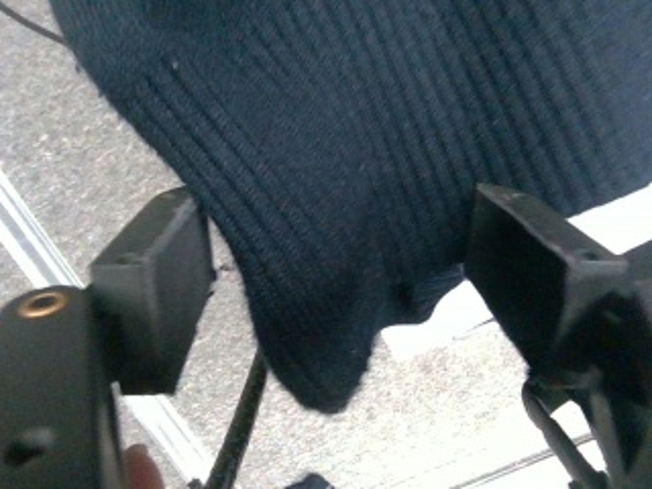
- farther object (the spot at (23, 25) | the spot at (286, 416)): The spot at (286, 416)
- foreground pick, the grey floor near (39, 153) vs the spot at (304, 457): The grey floor near (39, 153)
- the spot at (304, 457) ↔ the grey floor near (39, 153) distance: 0.867m
- the spot at (432, 441) z-depth: 1.061m
- the spot at (477, 394) z-depth: 1.015m
- the spot at (439, 377)–the spot at (286, 416) distance: 0.363m
